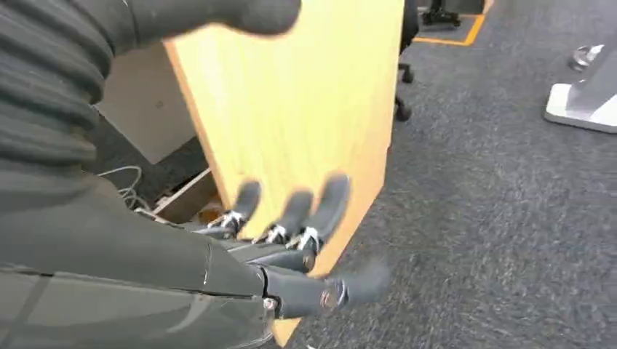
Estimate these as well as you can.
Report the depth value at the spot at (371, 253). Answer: approximately 864 millimeters
